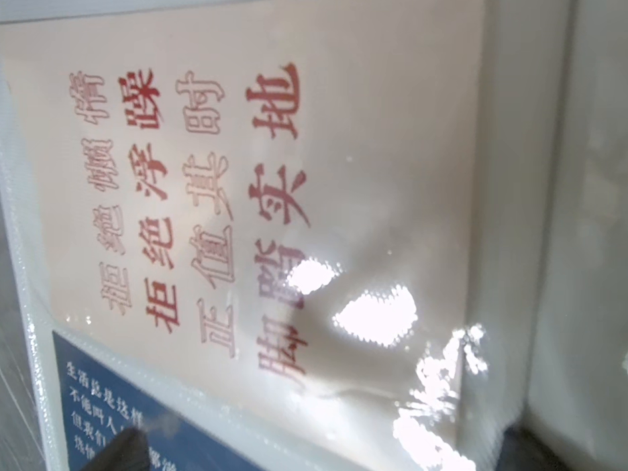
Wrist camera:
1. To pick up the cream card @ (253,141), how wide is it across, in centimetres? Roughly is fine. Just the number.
9
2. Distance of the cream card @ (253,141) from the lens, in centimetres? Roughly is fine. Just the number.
9
